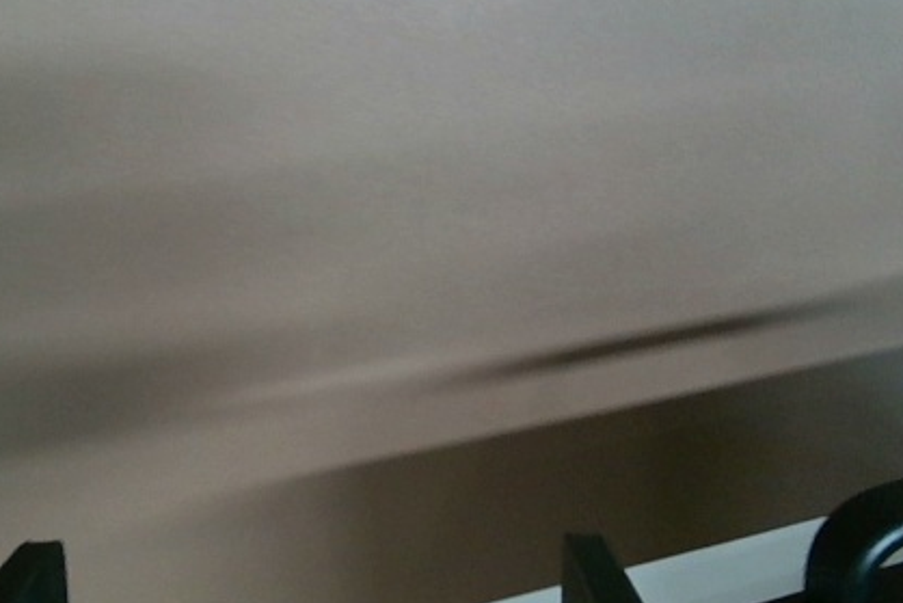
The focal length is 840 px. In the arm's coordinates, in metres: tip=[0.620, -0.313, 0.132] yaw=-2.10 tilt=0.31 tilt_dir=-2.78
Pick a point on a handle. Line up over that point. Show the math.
Handle: pixel (880, 519)
Spot straight below the gripper: (244, 307)
Error right in the image ≈ 0.133 m
Error up in the image ≈ -0.016 m
Image right, in the arm's axes = (cos(yaw), sin(yaw)) = (cos(-2.10), sin(-2.10)) = (-0.505, -0.863)
Image up, in the arm's axes = (-sin(yaw), cos(yaw)) = (0.863, -0.505)
Move = error right × image right + error up × image up = 0.133 × (-0.505, -0.863) + (-0.016) × (0.863, -0.505) = (-0.081, -0.107) m
New position = tip + move = (0.620, -0.313) + (-0.081, -0.107) = (0.539, -0.420) m
Length of the move = √((-0.081)² + (-0.107)²) = 0.134 m
Already lined up (within 0.02 m)? 0.134 ≥ 0.02, so no
